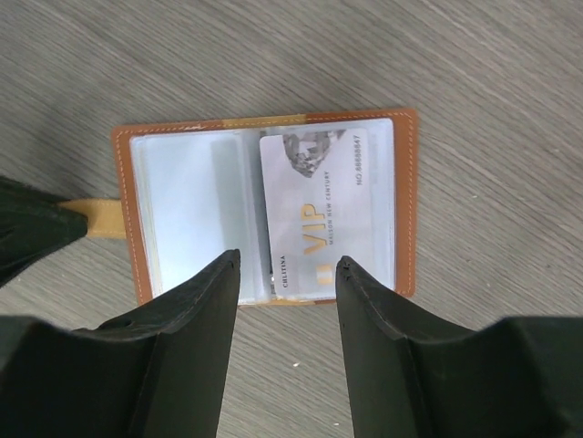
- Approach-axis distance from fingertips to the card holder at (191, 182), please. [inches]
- About 2.0in
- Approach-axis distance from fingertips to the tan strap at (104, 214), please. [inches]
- About 1.8in
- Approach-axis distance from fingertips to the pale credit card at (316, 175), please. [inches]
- About 2.0in
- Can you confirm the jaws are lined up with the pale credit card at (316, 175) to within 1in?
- Yes
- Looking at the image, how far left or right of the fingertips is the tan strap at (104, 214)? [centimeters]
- Left: 10.2cm
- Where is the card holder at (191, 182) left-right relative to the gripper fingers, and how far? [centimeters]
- Left: 5.0cm
